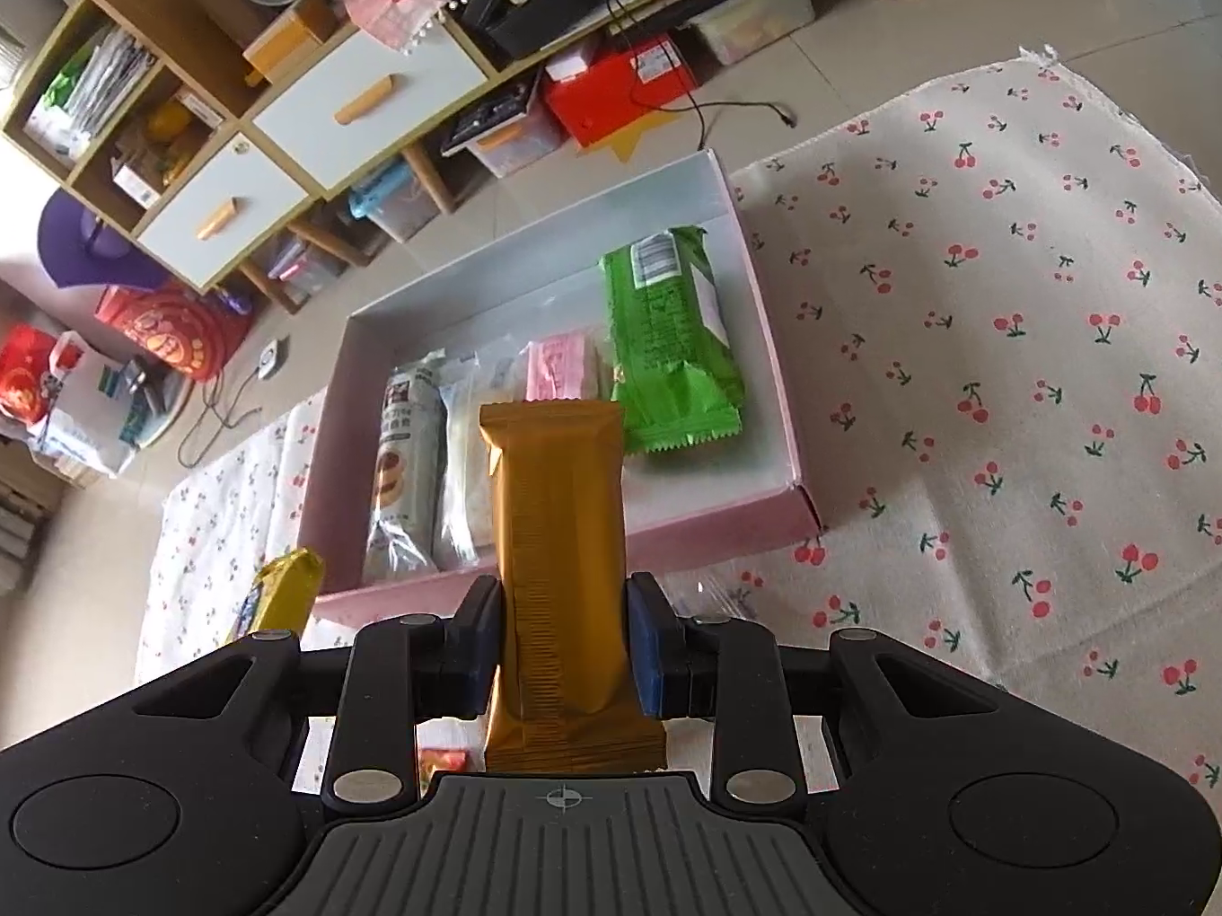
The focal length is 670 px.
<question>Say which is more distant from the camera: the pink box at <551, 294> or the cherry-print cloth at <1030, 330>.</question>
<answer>the pink box</answer>
